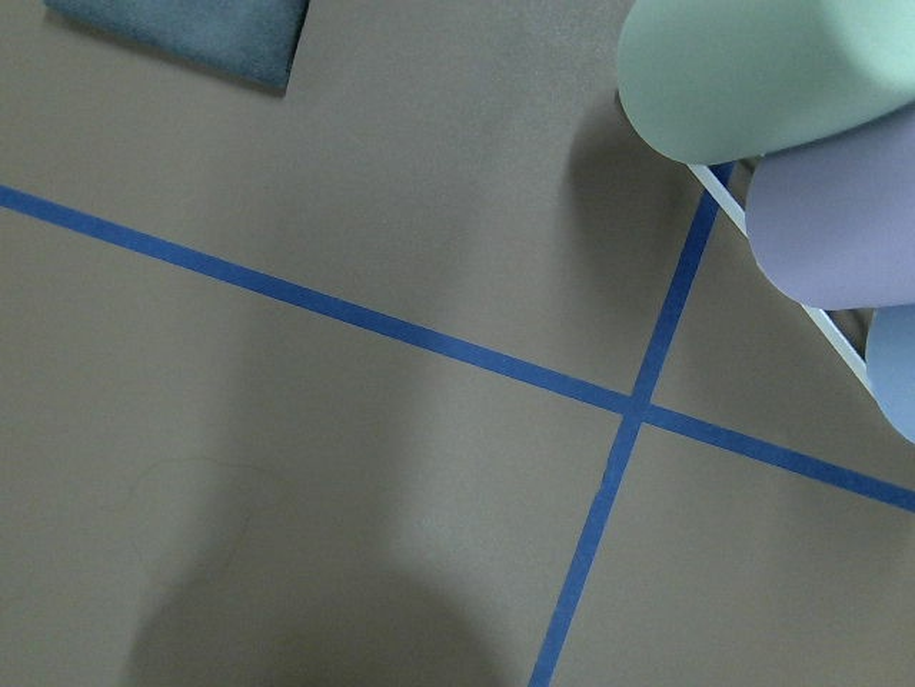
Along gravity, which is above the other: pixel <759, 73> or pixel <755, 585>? pixel <759, 73>
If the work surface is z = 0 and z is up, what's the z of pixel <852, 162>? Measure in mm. 115
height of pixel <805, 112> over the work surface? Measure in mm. 132
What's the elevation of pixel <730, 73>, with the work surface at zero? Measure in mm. 124
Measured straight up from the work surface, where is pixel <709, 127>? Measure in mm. 97
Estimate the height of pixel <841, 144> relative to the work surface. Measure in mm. 111
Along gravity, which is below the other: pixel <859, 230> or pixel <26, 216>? pixel <26, 216>
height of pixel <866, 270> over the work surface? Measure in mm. 105
